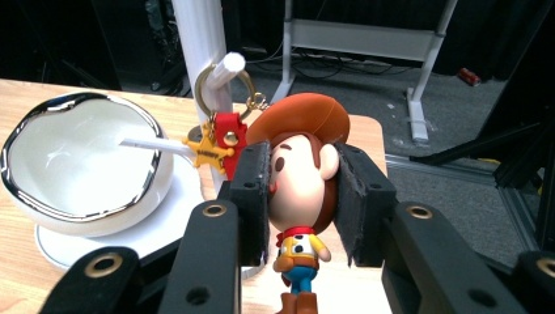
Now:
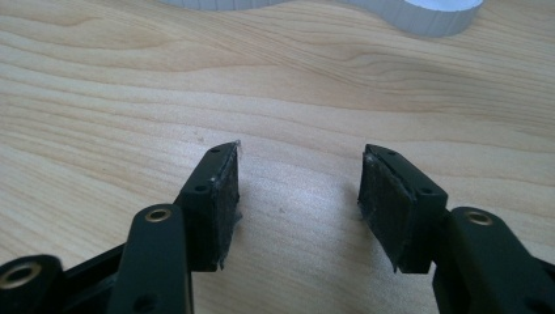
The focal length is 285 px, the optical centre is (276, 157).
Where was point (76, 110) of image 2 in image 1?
out of view
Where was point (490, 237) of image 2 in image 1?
on the gripper
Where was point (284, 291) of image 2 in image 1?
out of view
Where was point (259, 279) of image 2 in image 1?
out of view
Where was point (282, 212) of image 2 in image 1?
out of view
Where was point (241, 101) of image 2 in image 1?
out of view
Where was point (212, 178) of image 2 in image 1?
on the gripper
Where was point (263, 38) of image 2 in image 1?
hidden
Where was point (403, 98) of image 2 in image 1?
out of view
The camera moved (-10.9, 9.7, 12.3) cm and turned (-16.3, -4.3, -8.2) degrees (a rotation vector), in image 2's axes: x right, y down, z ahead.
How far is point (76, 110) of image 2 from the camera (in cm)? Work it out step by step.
In image 1: out of view, so can't triangulate
Estimated depth ≈ 12.9 cm
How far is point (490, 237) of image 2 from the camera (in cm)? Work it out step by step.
In image 1: it moves with the camera, so can't triangulate
Estimated depth ≈ 5.8 cm
